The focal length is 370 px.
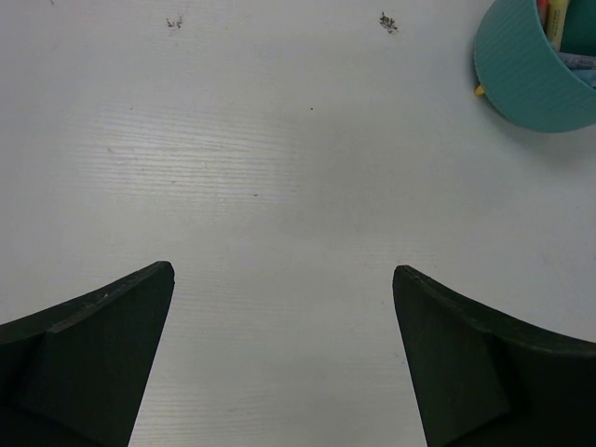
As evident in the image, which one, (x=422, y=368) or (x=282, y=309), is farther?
(x=282, y=309)

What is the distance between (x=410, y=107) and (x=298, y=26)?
0.129 m

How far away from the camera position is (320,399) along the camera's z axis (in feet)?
1.001

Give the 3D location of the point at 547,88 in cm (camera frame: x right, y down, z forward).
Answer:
(19.6, -10.8, 27.8)

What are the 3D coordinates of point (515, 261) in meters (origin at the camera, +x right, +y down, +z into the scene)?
(0.208, 0.030, 0.338)

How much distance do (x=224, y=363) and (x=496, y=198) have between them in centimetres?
28.9

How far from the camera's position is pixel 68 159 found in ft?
0.980

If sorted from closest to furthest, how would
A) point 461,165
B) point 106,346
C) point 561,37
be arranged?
point 106,346 → point 561,37 → point 461,165

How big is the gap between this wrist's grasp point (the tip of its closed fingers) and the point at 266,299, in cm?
16.5

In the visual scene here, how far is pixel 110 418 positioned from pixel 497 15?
37.6 cm

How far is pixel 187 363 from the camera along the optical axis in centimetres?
29.5

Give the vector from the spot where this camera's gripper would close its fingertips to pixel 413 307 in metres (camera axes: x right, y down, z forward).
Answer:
(0.046, 0.010, -0.026)

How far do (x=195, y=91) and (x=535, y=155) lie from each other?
329 millimetres

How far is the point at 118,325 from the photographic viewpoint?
0.346 ft

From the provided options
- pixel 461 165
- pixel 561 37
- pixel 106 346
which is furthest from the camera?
pixel 461 165

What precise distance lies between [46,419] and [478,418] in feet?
0.306

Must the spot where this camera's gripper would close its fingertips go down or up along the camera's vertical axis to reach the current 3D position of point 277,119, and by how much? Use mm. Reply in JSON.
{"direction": "up", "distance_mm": 114}

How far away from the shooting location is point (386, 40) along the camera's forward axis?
34.5cm

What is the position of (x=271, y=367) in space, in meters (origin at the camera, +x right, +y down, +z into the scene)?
(-0.019, 0.115, 0.303)

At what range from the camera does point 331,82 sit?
1.095 feet

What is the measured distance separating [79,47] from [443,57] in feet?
1.090

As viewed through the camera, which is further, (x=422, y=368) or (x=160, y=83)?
(x=160, y=83)

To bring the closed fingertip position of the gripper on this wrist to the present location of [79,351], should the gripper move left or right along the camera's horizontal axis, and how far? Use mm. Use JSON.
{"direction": "left", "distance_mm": 46}

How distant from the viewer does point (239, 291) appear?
0.305 meters

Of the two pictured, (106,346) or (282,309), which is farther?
(282,309)

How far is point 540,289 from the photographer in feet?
1.111

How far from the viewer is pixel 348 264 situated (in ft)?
1.046
